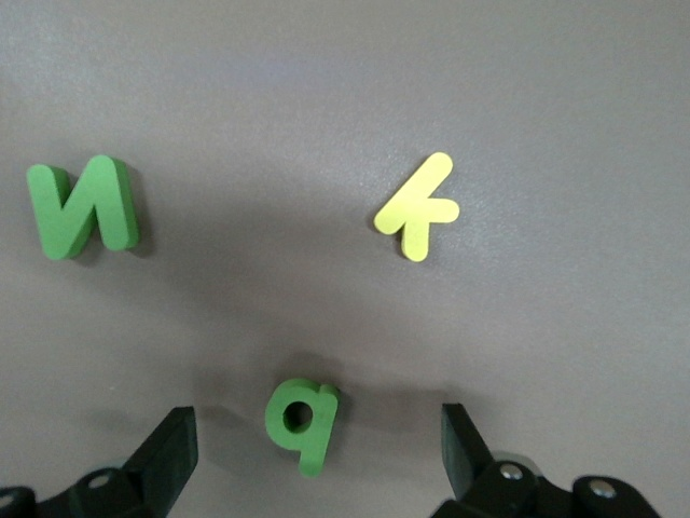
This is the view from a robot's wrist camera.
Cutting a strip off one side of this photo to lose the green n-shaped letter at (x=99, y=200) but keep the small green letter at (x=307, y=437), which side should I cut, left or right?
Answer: left
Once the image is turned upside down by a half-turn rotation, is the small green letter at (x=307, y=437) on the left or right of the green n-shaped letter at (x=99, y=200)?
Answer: left
